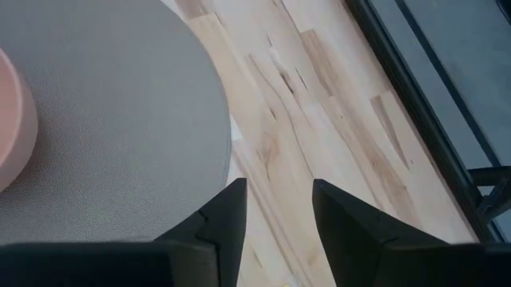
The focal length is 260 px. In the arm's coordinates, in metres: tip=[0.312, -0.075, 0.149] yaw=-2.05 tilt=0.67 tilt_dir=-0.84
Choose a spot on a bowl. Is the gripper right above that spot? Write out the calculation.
Bowl: at (18, 115)
Spot straight below the gripper: (223, 202)
Error right in the image ≈ -0.142 m
Error up in the image ≈ 0.049 m
Image right, in the arm's axes = (cos(yaw), sin(yaw)) = (cos(-2.05), sin(-2.05)) = (-0.461, -0.887)
Image up, in the arm's axes = (-sin(yaw), cos(yaw)) = (0.887, -0.461)
Move = error right × image right + error up × image up = -0.142 × (-0.461, -0.887) + 0.049 × (0.887, -0.461) = (0.109, 0.103) m
Target = tip + move = (0.312, -0.075) + (0.109, 0.103) = (0.421, 0.028) m
Distance to move = √(0.109² + 0.103²) = 0.150 m
Lined up (within 0.02 m)? 0.150 ≥ 0.02, so no
